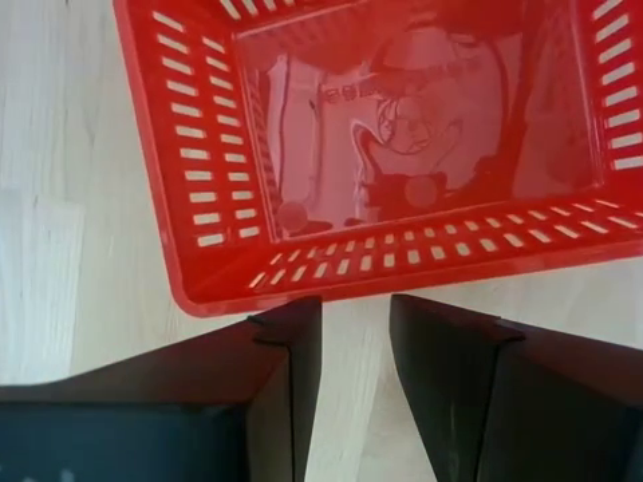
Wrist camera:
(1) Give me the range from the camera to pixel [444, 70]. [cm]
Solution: About 16.7 cm.
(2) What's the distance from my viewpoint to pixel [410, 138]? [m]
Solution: About 0.170 m.
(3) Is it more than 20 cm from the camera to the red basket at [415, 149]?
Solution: No.
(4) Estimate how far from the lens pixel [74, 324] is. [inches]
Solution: About 7.6 in.
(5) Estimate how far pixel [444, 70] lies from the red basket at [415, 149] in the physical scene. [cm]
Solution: About 3.1 cm.
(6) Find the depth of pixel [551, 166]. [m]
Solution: About 0.165 m.
